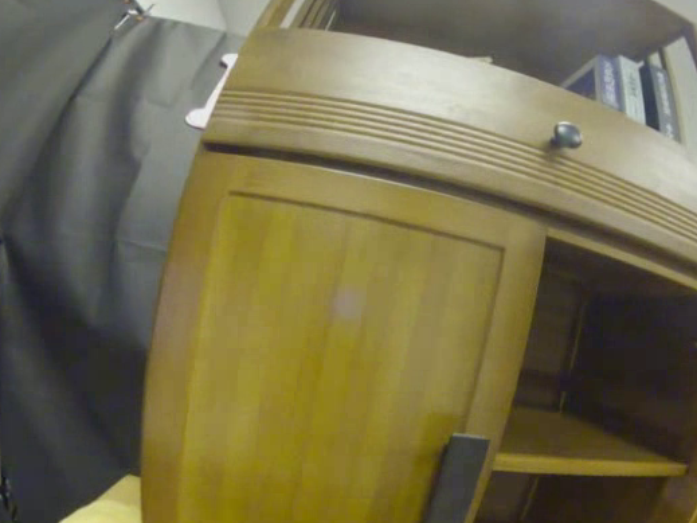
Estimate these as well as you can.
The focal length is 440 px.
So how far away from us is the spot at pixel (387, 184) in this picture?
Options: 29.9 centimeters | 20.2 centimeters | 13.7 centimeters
20.2 centimeters
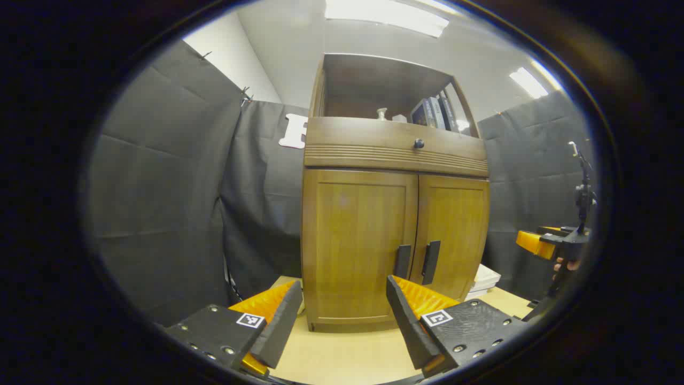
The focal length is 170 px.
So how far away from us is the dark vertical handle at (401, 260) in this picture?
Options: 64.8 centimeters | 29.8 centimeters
29.8 centimeters
